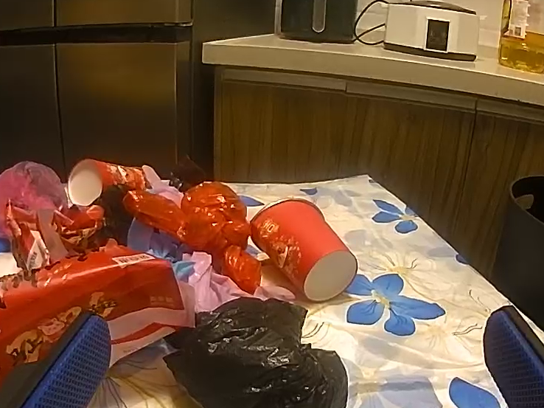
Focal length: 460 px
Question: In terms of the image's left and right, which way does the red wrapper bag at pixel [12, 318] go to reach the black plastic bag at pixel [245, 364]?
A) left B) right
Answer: B

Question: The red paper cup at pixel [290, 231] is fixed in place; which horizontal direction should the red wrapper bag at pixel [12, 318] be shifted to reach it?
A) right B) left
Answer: A

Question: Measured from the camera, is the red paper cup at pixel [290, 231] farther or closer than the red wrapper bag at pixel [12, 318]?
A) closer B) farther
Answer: B

